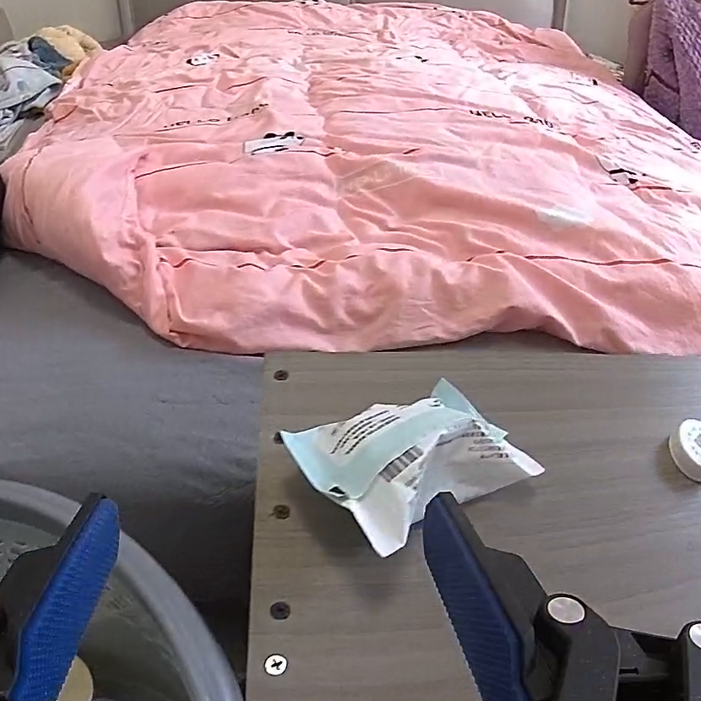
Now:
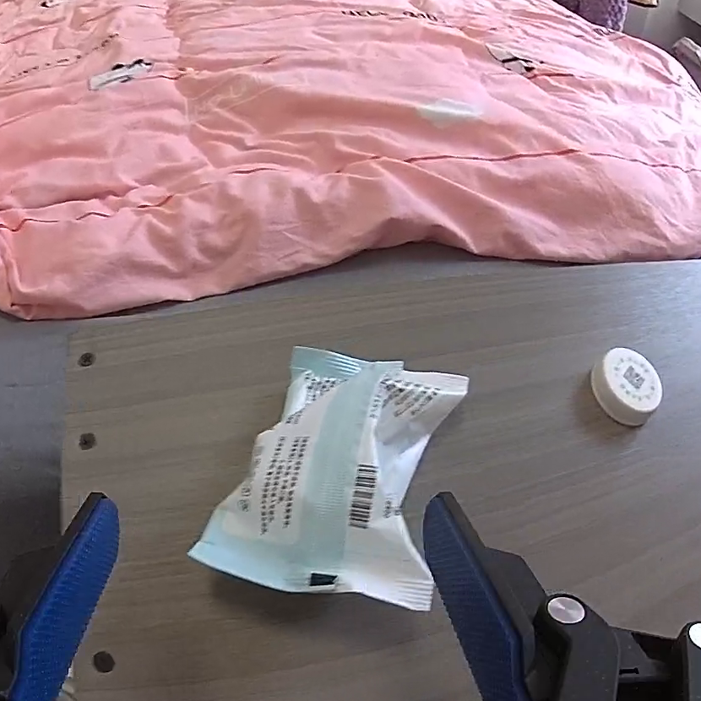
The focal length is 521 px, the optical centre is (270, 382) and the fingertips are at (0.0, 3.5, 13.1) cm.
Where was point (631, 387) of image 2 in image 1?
[699, 449]
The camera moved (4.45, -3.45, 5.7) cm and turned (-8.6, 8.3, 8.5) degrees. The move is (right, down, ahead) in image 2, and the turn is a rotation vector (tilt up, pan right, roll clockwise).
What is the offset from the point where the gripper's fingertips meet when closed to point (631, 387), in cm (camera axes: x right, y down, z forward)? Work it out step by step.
Same point in image 1: (699, 449)
Lens distortion: large, but it mostly cancels out here
With the camera's turn undone = (699, 449) rotated by (8.6, -8.3, -8.5) degrees = (585, 315)
Parallax in y = 315 - 387 = -72 px
Pixels from centre = 315 - 382 = -67 px
Depth = (focal length · move down - pixels from centre · move ahead) / parallax = (521 · (-3.45) - (-67) · 5.7) / (-72) = (-1797.45 - (-381.9)) / (-72) = -1415.55 / (-72) = 19.7 cm
Right of the camera ≈ 16.5 cm
Down from the camera ≈ 0.2 cm
From the fingertips = (right, down, depth) - fingertips = (16.5, 0.2, 19.7) - (0.0, 3.5, 13.1) = (16.5, -3.3, 6.6) cm
Between the fingers? no
